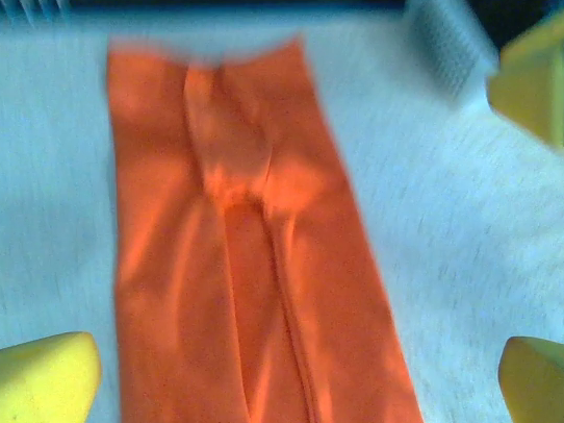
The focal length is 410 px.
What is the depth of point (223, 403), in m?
0.317
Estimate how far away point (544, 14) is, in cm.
53.9
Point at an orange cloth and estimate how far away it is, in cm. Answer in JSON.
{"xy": [261, 352], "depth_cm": 34.1}
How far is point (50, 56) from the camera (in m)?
0.446
